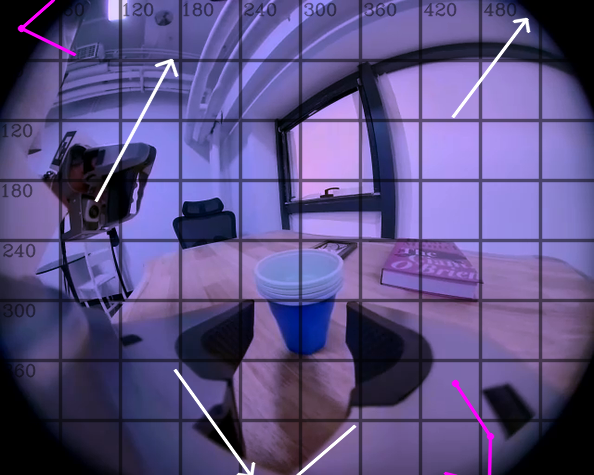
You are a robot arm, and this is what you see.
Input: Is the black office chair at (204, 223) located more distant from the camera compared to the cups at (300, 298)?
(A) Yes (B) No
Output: (A) Yes
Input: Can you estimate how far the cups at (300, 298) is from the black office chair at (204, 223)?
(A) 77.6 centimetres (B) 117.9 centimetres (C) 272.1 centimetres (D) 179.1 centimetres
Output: (B) 117.9 centimetres
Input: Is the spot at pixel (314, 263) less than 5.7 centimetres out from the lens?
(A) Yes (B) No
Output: (B) No
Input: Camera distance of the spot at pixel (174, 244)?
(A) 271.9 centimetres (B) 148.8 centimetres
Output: (B) 148.8 centimetres
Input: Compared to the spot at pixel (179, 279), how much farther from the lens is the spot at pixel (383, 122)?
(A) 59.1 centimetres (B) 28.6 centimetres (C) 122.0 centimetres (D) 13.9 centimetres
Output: (B) 28.6 centimetres
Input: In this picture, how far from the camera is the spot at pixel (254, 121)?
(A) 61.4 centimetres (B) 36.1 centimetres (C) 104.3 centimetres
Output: (C) 104.3 centimetres
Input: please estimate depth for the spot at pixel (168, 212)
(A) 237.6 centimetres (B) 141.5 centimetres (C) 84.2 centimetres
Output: (B) 141.5 centimetres
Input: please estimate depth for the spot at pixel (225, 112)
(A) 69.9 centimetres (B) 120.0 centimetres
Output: (B) 120.0 centimetres
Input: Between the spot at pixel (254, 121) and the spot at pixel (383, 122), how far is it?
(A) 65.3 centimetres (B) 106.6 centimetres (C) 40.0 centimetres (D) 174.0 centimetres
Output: (B) 106.6 centimetres
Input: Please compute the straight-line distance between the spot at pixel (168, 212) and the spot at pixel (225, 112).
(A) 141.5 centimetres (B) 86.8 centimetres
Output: (A) 141.5 centimetres
